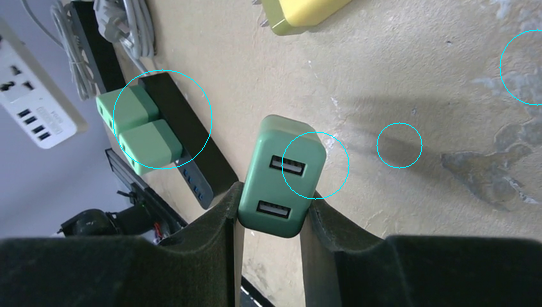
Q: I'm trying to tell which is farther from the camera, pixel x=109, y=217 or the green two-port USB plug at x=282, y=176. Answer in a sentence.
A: Of pixel x=109, y=217 and the green two-port USB plug at x=282, y=176, the camera is farther from pixel x=109, y=217.
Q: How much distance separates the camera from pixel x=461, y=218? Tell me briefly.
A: Pixel x=461, y=218 sits 5.3 inches from the camera.
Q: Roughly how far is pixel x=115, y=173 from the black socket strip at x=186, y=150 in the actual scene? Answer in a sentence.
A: The distance from pixel x=115, y=173 to the black socket strip at x=186, y=150 is 23.9 inches.
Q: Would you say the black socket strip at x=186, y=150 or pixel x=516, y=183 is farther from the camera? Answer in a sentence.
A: Of the two, the black socket strip at x=186, y=150 and pixel x=516, y=183, the farther is the black socket strip at x=186, y=150.
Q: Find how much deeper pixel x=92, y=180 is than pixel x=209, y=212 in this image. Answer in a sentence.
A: Seen from the camera, pixel x=92, y=180 lies further off than pixel x=209, y=212 by about 25.9 inches.
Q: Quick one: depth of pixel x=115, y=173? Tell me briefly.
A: Pixel x=115, y=173 appears at a camera distance of 30.0 inches.
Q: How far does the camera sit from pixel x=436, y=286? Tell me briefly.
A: Along the camera's viewing axis, pixel x=436, y=286 is 1.2 inches out.
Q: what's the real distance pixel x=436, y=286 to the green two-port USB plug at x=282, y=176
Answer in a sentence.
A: The real-world distance between pixel x=436, y=286 and the green two-port USB plug at x=282, y=176 is approximately 3.0 inches.
